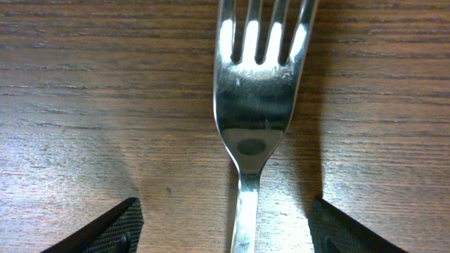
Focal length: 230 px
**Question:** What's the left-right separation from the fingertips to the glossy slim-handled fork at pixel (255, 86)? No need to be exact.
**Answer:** Should be 1 cm right.

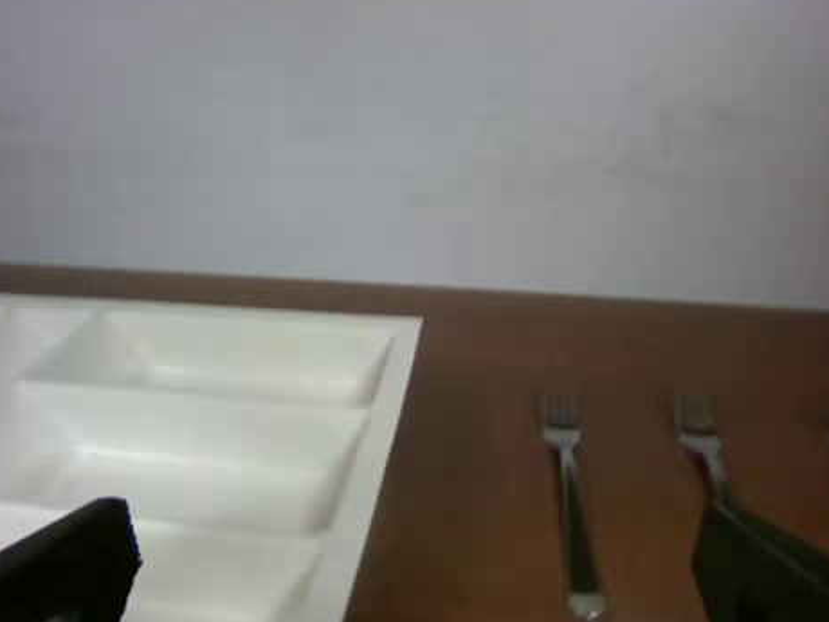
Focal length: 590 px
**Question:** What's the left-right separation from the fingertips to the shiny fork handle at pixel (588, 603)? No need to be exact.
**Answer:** Should be 9 cm right.

